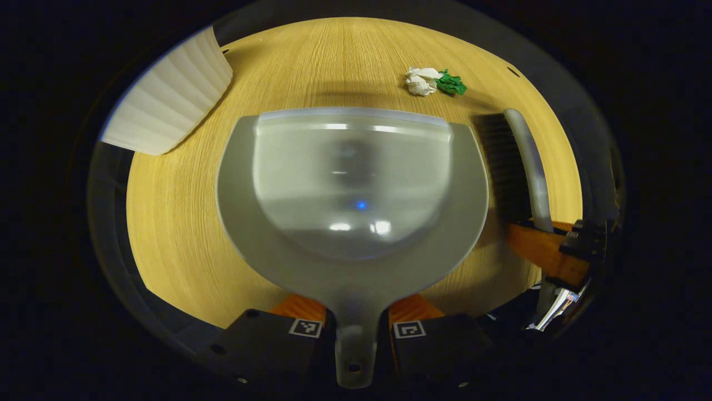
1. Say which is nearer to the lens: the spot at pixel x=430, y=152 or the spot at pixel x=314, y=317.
spot at pixel x=314, y=317
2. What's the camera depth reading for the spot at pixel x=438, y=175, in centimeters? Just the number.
16.0
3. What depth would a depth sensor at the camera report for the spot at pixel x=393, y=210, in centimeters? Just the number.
15.6
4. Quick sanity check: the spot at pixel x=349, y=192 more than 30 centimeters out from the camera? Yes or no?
No.
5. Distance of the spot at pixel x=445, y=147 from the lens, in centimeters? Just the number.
15.9
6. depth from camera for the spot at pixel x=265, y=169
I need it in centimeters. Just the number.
15.2
